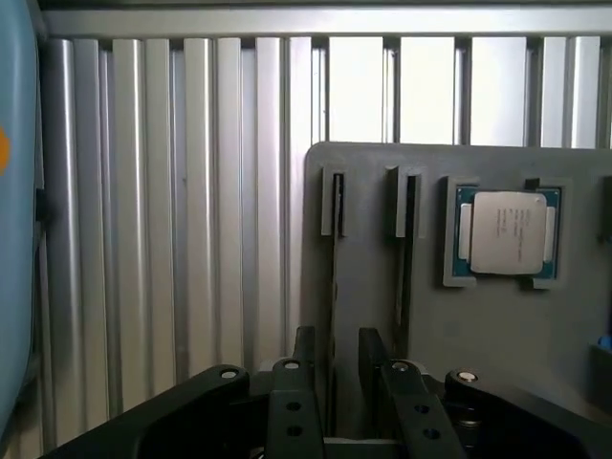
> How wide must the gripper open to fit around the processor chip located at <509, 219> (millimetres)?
38mm
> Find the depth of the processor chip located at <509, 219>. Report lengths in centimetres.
19.0cm
